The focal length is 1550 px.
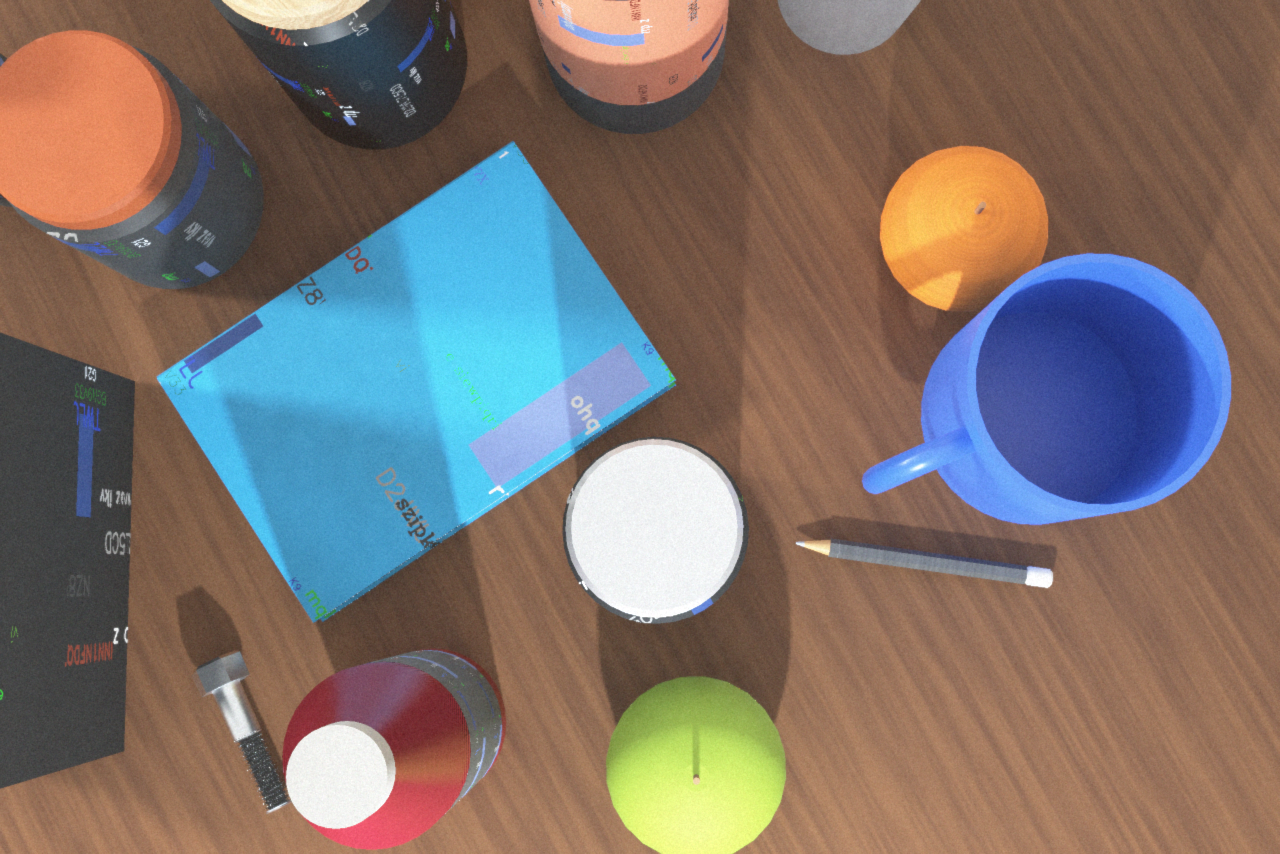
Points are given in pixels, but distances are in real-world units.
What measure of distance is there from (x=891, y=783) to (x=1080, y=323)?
20.1cm

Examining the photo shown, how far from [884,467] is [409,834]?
0.680 ft

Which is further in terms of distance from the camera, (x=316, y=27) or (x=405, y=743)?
(x=316, y=27)

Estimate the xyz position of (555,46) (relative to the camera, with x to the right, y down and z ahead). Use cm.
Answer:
(-3.1, -14.2, 57.6)

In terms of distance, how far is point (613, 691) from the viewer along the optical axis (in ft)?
2.057

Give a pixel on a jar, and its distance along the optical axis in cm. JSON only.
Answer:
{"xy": [124, 161], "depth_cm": 53.6}

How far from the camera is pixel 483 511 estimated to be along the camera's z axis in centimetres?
63.5

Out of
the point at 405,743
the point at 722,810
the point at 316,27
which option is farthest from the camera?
the point at 722,810

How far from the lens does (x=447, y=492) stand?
24.42 inches

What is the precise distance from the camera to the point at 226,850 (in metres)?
0.625

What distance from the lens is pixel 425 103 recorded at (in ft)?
2.023

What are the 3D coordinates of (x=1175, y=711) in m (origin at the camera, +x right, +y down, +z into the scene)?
(0.215, 0.114, 0.620)

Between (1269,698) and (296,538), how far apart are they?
1.296 ft

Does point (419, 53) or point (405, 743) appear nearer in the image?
point (405, 743)

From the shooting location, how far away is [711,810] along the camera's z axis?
1.840 ft

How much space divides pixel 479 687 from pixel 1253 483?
32.2 cm

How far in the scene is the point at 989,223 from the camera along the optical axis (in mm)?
581

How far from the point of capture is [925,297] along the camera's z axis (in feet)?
1.984
